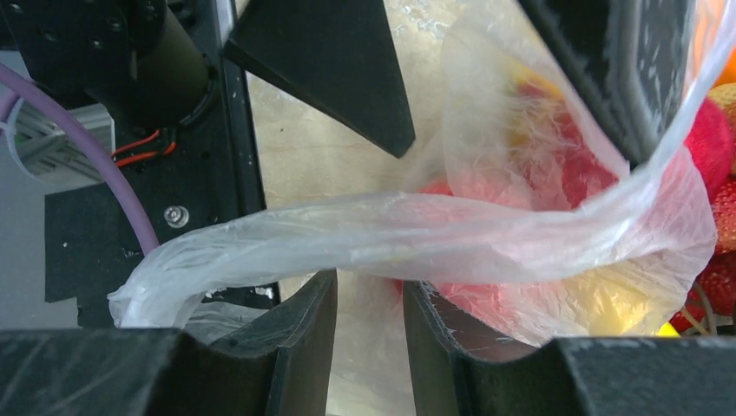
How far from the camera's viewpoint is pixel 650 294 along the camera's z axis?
0.137 metres

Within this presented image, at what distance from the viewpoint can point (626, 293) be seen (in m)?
0.141

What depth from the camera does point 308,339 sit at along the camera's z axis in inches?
3.09

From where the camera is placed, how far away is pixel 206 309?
209 millimetres

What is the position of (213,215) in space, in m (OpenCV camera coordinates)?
(-0.095, 0.001, 0.223)

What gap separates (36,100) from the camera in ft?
0.526

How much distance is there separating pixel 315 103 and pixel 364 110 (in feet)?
0.063

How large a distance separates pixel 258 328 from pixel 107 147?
0.220 meters

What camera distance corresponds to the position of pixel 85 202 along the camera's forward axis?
228mm

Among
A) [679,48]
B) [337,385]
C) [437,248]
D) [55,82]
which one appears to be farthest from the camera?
[337,385]

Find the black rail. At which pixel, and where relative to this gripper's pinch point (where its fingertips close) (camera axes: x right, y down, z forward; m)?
(82, 234), offset (-0.173, -0.013, 0.075)

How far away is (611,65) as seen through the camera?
6.1cm

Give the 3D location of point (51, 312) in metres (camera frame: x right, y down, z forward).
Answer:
(-0.187, 0.057, 0.215)

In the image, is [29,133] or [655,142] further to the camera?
[29,133]

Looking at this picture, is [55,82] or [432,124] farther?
[432,124]

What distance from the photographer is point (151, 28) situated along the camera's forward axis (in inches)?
6.50

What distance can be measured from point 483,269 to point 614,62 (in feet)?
0.248

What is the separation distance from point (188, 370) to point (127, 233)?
0.750 feet
